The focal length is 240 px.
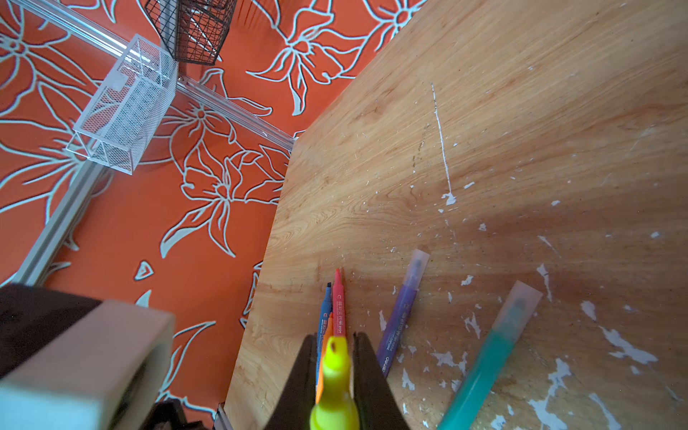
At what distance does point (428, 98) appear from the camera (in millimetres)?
322

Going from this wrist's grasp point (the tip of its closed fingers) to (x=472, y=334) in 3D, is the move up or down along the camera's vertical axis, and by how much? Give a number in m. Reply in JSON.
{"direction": "down", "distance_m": 0.041}

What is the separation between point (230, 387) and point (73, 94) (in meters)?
0.74

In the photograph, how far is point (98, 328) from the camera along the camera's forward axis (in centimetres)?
6.4

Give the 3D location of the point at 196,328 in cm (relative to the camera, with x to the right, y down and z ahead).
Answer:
(-34.4, 27.9, 59.5)

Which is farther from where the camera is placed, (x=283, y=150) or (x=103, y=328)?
(x=283, y=150)

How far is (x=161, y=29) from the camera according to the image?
0.55 meters

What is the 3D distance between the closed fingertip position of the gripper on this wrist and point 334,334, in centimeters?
22.9

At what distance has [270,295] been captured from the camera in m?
0.55

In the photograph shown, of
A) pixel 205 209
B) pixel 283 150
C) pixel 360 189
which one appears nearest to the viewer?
pixel 360 189

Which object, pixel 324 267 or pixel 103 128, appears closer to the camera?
pixel 324 267

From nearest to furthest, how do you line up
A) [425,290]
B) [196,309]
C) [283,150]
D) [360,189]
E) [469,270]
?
[469,270], [425,290], [360,189], [196,309], [283,150]

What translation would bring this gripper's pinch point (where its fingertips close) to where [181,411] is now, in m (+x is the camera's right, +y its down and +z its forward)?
(-0.083, 0.053, 0.036)

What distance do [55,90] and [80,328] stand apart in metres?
0.80

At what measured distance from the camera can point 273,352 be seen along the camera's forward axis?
448mm

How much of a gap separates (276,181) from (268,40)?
0.38 metres

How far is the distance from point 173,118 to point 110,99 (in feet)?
0.66

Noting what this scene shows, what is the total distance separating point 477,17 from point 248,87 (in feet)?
1.94

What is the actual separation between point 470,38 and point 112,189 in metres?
0.76

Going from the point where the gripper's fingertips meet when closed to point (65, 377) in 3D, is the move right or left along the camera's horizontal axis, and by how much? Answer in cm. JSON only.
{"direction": "left", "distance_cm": 5.7}

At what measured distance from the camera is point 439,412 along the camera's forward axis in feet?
0.61

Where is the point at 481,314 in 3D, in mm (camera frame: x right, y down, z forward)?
(112, 76, 185)

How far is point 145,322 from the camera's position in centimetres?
7.1

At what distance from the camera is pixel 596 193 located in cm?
15.4

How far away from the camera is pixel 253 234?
0.73 metres

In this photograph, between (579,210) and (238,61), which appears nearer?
(579,210)

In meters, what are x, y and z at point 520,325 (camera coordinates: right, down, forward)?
(0.121, 0.072, 0.158)
